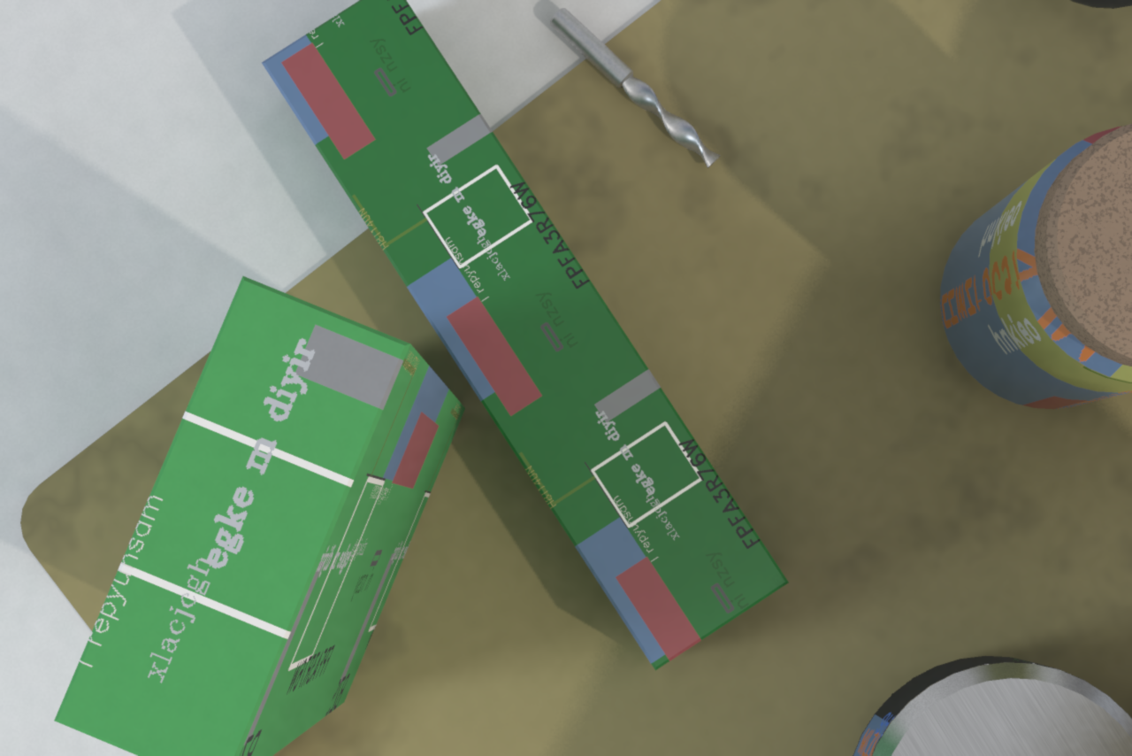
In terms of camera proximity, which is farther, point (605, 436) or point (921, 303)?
point (921, 303)

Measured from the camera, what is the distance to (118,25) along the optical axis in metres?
0.554

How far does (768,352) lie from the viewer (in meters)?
0.543

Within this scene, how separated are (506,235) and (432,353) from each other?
0.173ft

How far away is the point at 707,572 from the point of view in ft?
1.643

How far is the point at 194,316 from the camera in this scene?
1.792 ft

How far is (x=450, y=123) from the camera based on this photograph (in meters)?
0.512

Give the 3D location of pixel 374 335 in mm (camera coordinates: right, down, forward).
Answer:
(-37, -8, 356)

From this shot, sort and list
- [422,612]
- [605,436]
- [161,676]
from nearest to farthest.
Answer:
[161,676] → [605,436] → [422,612]

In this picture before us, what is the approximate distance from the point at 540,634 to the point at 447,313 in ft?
0.330

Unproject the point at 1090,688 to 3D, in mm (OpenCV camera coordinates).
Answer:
(144, 85, 503)

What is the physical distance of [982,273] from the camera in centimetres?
48.3

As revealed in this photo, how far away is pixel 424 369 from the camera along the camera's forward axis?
39.8 cm

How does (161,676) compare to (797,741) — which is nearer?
(161,676)

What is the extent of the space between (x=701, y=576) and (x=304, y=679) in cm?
13.4

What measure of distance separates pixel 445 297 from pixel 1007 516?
17.8cm

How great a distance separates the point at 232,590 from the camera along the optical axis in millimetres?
352
